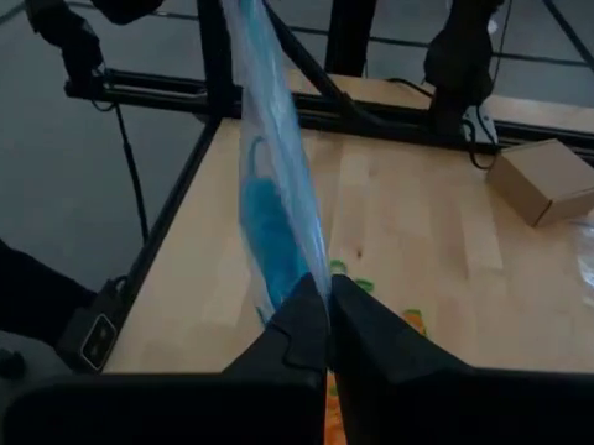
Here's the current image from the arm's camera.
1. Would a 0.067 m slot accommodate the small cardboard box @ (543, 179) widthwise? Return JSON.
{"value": false}
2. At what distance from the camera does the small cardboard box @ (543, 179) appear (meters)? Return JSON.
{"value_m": 0.527}
